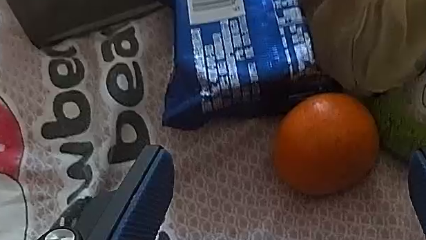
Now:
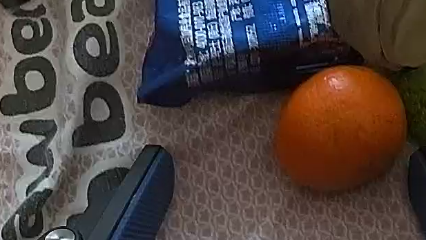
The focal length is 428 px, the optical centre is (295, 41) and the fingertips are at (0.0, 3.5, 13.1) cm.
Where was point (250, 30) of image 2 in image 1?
[251, 67]
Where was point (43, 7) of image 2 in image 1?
[74, 49]
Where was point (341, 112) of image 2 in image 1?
[323, 129]
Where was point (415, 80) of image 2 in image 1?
[385, 103]
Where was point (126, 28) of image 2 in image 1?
[148, 66]
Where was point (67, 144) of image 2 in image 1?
[104, 160]
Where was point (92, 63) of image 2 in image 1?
[122, 95]
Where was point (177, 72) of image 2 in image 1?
[194, 101]
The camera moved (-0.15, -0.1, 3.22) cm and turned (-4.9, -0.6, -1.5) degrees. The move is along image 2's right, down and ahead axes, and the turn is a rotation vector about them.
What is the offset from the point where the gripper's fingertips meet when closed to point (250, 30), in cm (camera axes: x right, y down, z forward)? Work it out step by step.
Same point in image 1: (251, 67)
Lens distortion: small
With the camera's turn undone = (251, 67) rotated by (4.9, 0.6, 1.5) degrees = (255, 29)
Shift in x = 255 − 250 = 5 px, too small to triangulate
Estimated depth ≈ 11.8 cm
Right of the camera = (x − centre x) × depth ÷ focal length = (250 − 295) × 11.8 ÷ 428 = -1.2 cm
Down from the camera = (y − centre y) × depth ÷ focal length = (30 − 41) × 11.8 ÷ 428 = -0.3 cm
From the fingertips = (right, down, depth) − fingertips = (-1.2, -0.3, 11.8) − (0.0, 3.5, 13.1) = (-1.2, -3.8, -1.3) cm
Would closing now pinch that exact spot? no
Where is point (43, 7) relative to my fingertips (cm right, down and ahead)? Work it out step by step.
Same point in image 1: (74, 49)
Lens distortion: too large to triangulate
Estimated depth ≈ 14.2 cm
Right of the camera ≈ -9.6 cm
Down from the camera ≈ -1.3 cm
From the fingertips = (right, down, depth) − fingertips = (-9.6, -1.3, 14.2) − (0.0, 3.5, 13.1) = (-9.6, -4.8, 1.1) cm
Would closing now pinch that exact spot? no
